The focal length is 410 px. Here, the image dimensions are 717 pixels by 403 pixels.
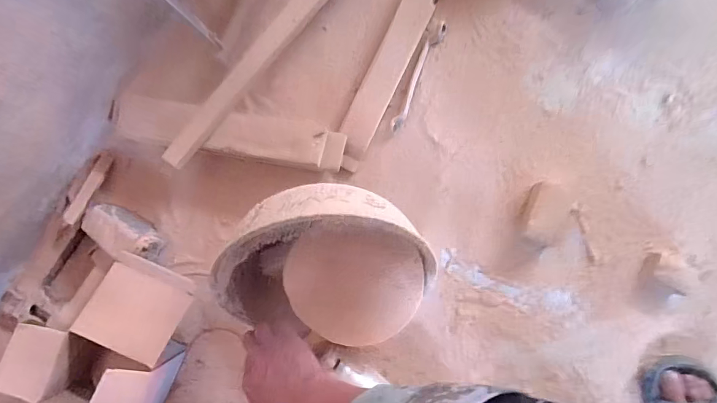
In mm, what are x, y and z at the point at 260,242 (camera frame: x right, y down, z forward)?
(-106, 45, 441)

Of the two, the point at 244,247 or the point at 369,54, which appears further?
the point at 369,54

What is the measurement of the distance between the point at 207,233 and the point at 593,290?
601 mm

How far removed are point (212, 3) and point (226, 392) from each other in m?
0.62

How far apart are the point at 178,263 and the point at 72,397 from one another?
9.07 inches

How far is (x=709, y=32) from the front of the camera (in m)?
0.61

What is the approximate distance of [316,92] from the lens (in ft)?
2.13

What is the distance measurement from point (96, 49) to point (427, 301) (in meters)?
0.60

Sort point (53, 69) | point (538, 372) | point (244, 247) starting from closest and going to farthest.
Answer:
point (244, 247)
point (53, 69)
point (538, 372)

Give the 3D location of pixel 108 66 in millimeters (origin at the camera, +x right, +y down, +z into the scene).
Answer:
(-366, -198, 599)

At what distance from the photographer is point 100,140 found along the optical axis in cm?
65.7

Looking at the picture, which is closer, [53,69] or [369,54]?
[53,69]

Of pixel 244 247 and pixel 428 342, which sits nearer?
pixel 244 247

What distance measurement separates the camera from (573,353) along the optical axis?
61.2 cm

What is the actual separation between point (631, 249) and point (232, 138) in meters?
0.61

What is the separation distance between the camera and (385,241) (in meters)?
0.51

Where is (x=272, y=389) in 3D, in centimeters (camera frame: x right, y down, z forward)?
(-9.7, 21.1, 46.0)

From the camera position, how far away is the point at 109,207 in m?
0.64

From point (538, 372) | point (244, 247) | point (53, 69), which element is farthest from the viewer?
point (538, 372)

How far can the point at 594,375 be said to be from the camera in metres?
0.60

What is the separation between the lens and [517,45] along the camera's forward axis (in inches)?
25.41

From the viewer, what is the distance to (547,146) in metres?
0.63

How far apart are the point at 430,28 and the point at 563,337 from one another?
0.52 metres
